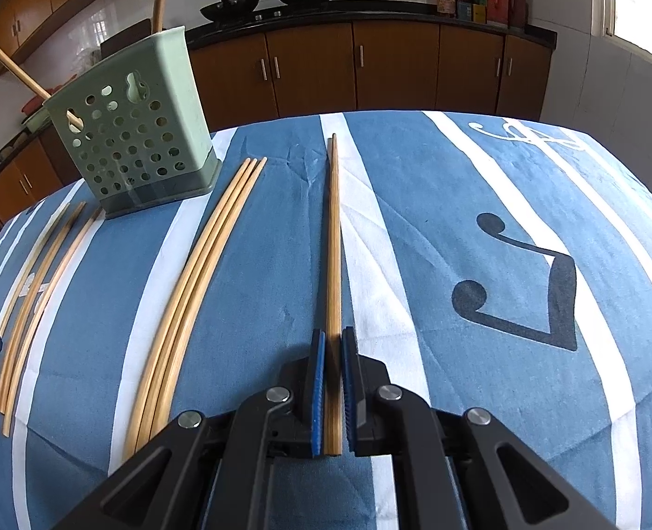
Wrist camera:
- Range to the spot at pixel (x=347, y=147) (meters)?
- Maybe 0.248 meters.
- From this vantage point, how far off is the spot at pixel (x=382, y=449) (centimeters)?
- The camera is 6.6 centimeters from the spot at pixel (x=382, y=449).
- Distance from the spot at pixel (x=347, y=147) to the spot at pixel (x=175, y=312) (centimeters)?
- About 20.0 centimeters apart.
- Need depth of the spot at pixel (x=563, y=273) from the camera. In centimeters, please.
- Approximately 13.6 centimeters.
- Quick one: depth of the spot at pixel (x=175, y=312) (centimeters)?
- 13.9 centimeters or so.
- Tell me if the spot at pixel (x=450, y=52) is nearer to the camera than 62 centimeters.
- no
